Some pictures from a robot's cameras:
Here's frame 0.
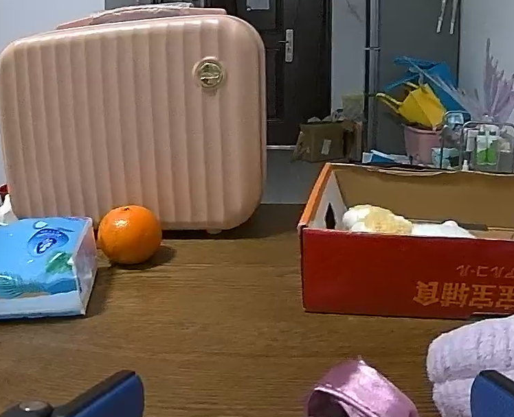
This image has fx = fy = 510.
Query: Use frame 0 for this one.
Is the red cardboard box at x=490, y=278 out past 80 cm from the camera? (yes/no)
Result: no
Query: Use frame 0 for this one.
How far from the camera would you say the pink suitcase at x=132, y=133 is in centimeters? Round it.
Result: It's about 54 cm away.
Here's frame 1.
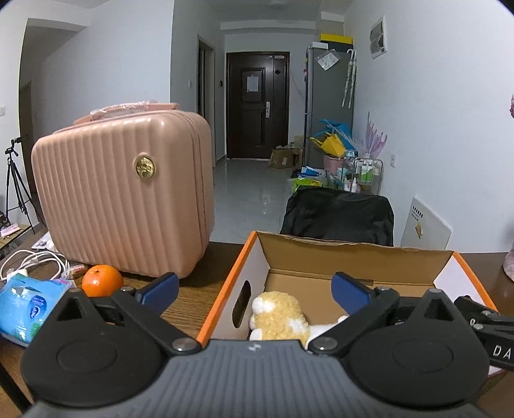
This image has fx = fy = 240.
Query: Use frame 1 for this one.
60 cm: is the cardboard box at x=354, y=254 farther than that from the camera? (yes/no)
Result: no
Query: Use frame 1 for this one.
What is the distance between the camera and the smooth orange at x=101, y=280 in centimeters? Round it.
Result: Approximately 26 cm.
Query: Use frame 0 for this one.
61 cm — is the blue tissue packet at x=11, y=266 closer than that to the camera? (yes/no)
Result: yes
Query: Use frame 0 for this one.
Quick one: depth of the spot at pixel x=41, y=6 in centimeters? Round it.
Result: Around 260 cm.
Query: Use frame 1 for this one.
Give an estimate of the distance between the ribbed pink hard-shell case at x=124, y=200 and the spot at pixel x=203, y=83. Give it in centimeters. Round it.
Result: Best guess: 374 cm.
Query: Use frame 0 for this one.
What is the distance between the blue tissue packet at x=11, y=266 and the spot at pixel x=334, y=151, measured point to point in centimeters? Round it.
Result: Around 410 cm, point to point.
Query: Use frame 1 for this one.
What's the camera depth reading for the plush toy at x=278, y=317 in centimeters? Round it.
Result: 22 cm from the camera.
